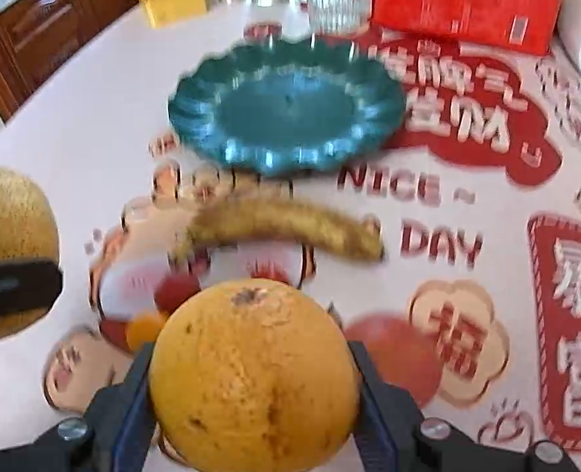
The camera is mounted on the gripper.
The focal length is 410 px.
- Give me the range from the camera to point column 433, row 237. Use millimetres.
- ~314mm
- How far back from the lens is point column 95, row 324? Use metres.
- ~0.276m
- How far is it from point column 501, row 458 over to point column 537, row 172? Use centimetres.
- ~37.1cm
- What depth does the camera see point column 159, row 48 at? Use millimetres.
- ~531mm
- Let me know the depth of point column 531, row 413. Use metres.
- ~0.225m
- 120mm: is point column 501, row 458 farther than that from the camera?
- No
